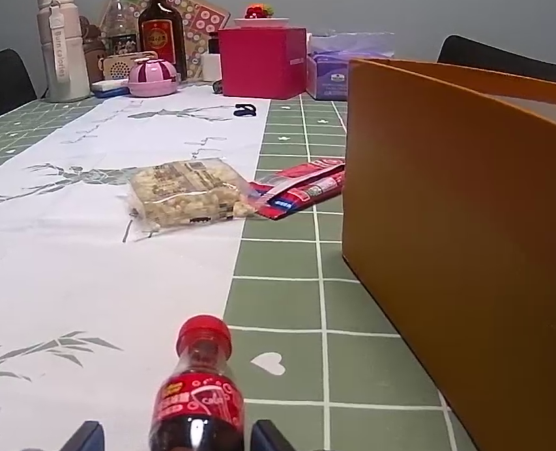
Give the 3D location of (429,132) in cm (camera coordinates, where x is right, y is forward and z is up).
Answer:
(5.9, 18.2, 3.7)

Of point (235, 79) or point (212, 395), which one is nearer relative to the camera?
point (212, 395)

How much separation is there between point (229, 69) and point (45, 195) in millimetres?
473

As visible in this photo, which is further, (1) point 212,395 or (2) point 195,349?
(2) point 195,349

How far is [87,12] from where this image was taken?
39.47 inches

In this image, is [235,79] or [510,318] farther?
[235,79]

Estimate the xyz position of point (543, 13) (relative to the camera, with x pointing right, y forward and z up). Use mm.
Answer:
(644, 956, 524)

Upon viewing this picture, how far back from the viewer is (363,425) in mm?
169

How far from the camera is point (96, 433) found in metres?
0.113

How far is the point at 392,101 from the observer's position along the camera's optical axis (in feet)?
0.681

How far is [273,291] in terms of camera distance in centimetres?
25.3

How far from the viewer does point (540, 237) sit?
12.8 centimetres

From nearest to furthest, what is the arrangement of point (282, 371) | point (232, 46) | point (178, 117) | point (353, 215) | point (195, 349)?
point (195, 349) → point (282, 371) → point (353, 215) → point (178, 117) → point (232, 46)

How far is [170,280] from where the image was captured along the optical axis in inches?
10.24

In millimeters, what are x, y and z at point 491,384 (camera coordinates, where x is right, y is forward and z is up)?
(76, 152, -50)

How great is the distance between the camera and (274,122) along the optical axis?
24.29 inches

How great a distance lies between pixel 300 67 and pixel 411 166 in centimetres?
65.7

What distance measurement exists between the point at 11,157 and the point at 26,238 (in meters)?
0.272

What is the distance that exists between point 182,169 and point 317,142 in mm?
207

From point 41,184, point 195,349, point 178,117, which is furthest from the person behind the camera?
point 178,117

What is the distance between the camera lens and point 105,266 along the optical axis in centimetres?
27.4

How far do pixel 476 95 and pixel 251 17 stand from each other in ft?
2.308

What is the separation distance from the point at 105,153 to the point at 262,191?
21.7 cm
